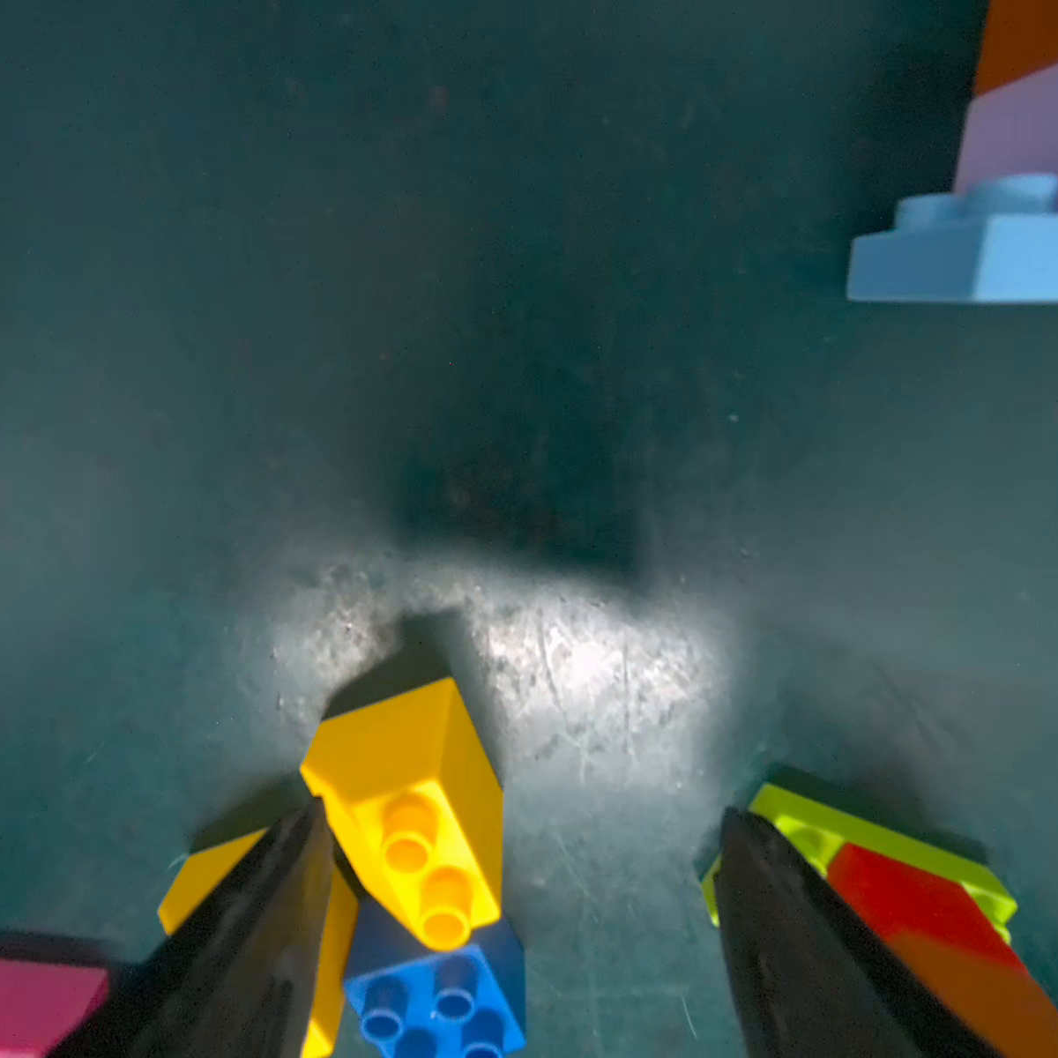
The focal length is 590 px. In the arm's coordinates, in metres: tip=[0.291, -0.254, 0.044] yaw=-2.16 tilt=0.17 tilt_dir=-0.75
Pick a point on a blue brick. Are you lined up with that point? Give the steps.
Blue brick: at (436, 996)
Spot straight below the gripper: (521, 717)
Error right in the image: about -0.019 m
Error up in the image: about -0.046 m
Image right, in the arm's axes = (cos(yaw), sin(yaw)) = (cos(-2.16), sin(-2.16)) = (-0.556, -0.831)
Image up, in the arm's axes = (-sin(yaw), cos(yaw)) = (0.831, -0.556)
Move = error right * image right + error up * image up = -0.019 * (-0.556, -0.831) + (-0.046) * (0.831, -0.556) = (-0.028, 0.041) m
New position = tip + move = (0.291, -0.254) + (-0.028, 0.041) = (0.263, -0.213) m
Distance to move = sqrt((-0.028)^2 + 0.041^2) = 0.050 m
Lined up (within 0.02 m)? 0.050 >= 0.02, so no
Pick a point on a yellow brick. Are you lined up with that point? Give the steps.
Yellow brick: at (409, 807)
Spot straight below the gripper: (521, 717)
Error right in the image: about -0.020 m
Error up in the image: about 0.002 m
Image right, in the arm's axes = (cos(yaw), sin(yaw)) = (cos(-2.16), sin(-2.16)) = (-0.556, -0.831)
Image up, in the arm's axes = (-sin(yaw), cos(yaw)) = (0.831, -0.556)
Move = error right * image right + error up * image up = -0.020 * (-0.556, -0.831) + 0.002 * (0.831, -0.556) = (0.013, 0.016) m
New position = tip + move = (0.291, -0.254) + (0.013, 0.016) = (0.304, -0.238) m
Distance to move = sqrt(0.013^2 + 0.016^2) = 0.021 m
Lined up (within 0.02 m)? 0.021 >= 0.02, so no
